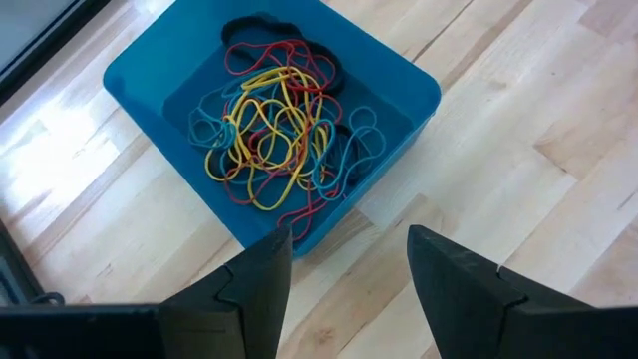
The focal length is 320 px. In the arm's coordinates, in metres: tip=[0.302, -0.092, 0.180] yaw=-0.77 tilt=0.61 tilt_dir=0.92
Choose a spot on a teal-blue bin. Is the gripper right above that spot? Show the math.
Teal-blue bin: at (166, 70)
Where the gripper would land: (352, 257)
Error right in the picture ~ -0.191 m
Error up in the picture ~ 0.194 m
Picture right, in the arm's axes = (cos(yaw), sin(yaw)) = (cos(-0.77), sin(-0.77)) = (0.718, -0.696)
Picture up, in the arm's axes = (-sin(yaw), cos(yaw)) = (0.696, 0.718)
Move = error right * picture right + error up * picture up = -0.191 * (0.718, -0.696) + 0.194 * (0.696, 0.718) = (-0.002, 0.272) m
New position = tip + move = (0.302, -0.092) + (-0.002, 0.272) = (0.300, 0.180) m
Length of the move = sqrt((-0.002)**2 + 0.272**2) = 0.272 m
Lined up (within 0.02 m)? 0.272 >= 0.02, so no
